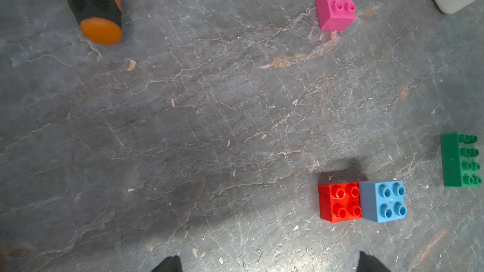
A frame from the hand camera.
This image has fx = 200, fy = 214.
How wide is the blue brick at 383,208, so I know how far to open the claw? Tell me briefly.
Around 3.7 cm, I'd say.
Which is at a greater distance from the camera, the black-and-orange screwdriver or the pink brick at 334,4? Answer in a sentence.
I think the pink brick.
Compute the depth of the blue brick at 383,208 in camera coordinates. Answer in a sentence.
I'd estimate 16.9 cm.
